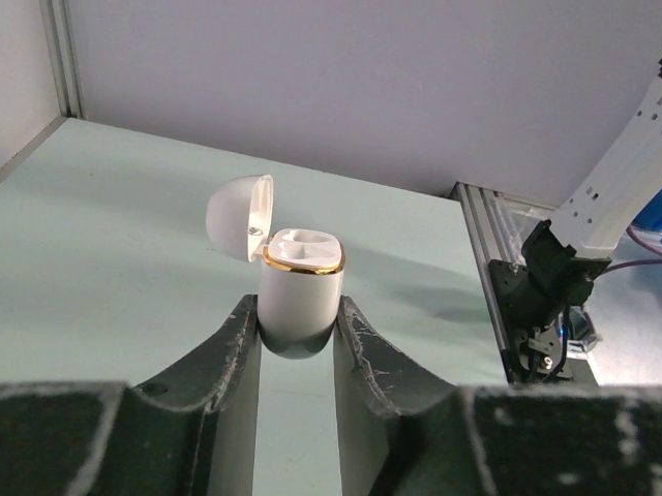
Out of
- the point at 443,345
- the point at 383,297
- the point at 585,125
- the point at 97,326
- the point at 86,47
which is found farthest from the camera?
the point at 585,125

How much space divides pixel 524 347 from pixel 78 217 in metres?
0.612

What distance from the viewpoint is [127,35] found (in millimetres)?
699

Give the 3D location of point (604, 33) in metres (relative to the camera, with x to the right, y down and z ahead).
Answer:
(0.407, -0.320, 0.681)

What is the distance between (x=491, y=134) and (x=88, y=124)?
70.0cm

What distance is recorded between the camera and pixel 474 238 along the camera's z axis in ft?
2.464

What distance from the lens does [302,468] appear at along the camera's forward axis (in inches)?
16.46

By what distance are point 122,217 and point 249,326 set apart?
55.3 centimetres

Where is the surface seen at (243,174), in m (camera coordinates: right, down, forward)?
(-0.146, -0.122, 0.731)

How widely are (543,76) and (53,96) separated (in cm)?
81.2

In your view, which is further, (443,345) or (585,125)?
(585,125)

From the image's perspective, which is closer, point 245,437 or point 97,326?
point 245,437

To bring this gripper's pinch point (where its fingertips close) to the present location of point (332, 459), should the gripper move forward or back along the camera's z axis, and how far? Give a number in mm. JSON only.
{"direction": "forward", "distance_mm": 283}

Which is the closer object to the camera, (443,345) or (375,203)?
(443,345)

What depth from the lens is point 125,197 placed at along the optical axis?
0.625 metres

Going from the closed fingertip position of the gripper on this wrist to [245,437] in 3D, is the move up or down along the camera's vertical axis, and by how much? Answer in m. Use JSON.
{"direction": "down", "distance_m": 0.019}

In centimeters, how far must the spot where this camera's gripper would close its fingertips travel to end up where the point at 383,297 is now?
46.7

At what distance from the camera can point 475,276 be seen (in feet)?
2.239

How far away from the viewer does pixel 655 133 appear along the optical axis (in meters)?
0.430

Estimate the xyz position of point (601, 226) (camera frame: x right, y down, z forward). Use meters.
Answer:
(0.290, -0.023, 0.492)

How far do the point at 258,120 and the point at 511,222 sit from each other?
1.601ft

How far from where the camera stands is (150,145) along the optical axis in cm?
73.2

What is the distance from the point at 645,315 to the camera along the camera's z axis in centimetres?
71.0

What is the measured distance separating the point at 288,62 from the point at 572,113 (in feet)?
1.587

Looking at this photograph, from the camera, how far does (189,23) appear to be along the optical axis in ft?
2.249

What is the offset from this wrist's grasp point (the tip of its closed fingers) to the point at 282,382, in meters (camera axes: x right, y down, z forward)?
(-0.042, 0.126, 0.329)

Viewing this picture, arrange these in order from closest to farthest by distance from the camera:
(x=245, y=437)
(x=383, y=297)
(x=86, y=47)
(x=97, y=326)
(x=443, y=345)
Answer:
(x=245, y=437), (x=97, y=326), (x=443, y=345), (x=383, y=297), (x=86, y=47)
